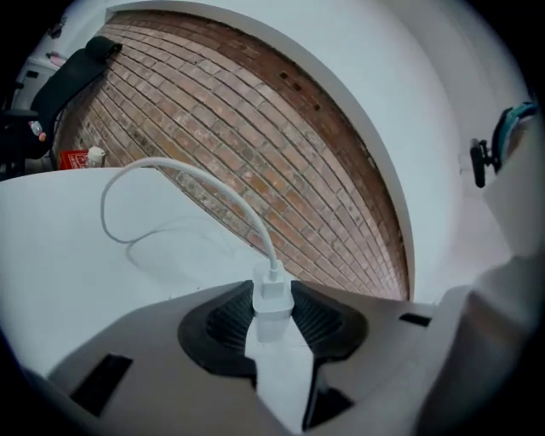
1. hey which is further back, point <367, 191> or point <163, 171>
Point <367, 191>
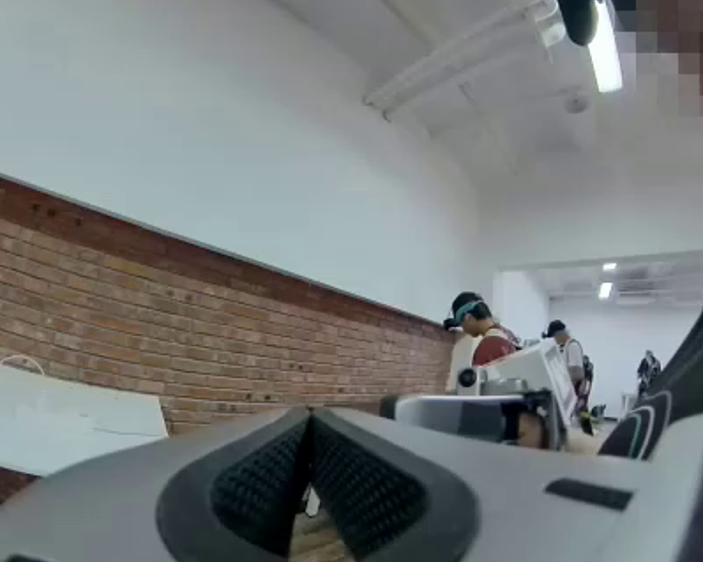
2. hey which is further back, point <490, 251> or point <234, 154>
Point <490, 251>
